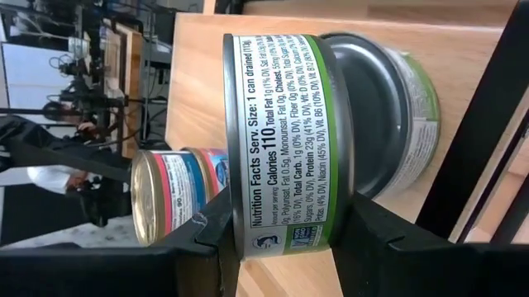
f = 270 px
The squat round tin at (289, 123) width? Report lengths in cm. About 3.4 cm.
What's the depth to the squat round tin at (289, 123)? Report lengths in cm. About 7.3 cm.
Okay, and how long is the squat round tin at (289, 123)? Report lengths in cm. About 6.9 cm.
